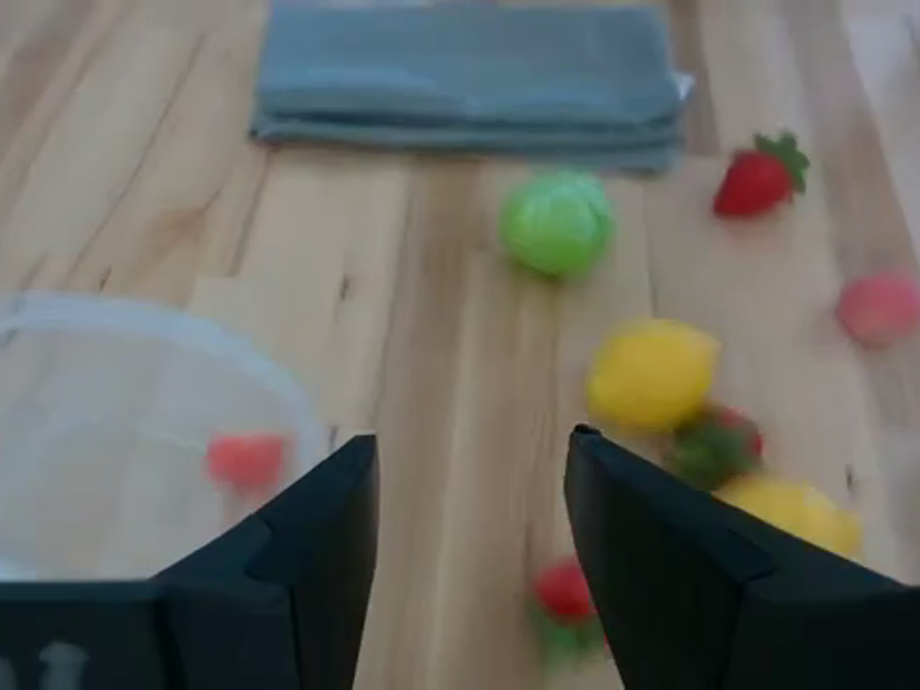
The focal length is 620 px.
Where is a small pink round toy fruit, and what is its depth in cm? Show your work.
Position in the image: (884, 307)
Endpoints: (867, 278), (897, 338)
Size in pixels = √((897 − 867)² + (338 − 278)²) = 67 px
True size ≈ 3.0 cm
Distance = focal length × true size / size in pixels = 620 × 3.0 / 67 = 27.8 cm
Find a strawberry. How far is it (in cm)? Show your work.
Position in the image: (763, 181)
Endpoints: (739, 151), (775, 208)
Size in pixels = √((775 − 739)² + (208 − 151)²) = 67 px
True size ≈ 3.3 cm
Distance = focal length × true size / size in pixels = 620 × 3.3 / 67 = 30.5 cm
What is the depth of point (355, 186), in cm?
33.0
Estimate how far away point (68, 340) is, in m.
0.29
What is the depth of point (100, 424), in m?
0.26
